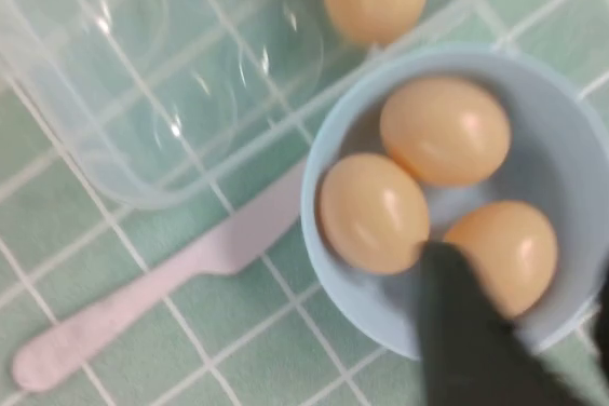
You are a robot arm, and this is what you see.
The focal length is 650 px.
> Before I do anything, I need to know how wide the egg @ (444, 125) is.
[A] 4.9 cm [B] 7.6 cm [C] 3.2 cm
A
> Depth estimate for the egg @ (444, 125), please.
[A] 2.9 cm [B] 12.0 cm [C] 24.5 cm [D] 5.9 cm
C
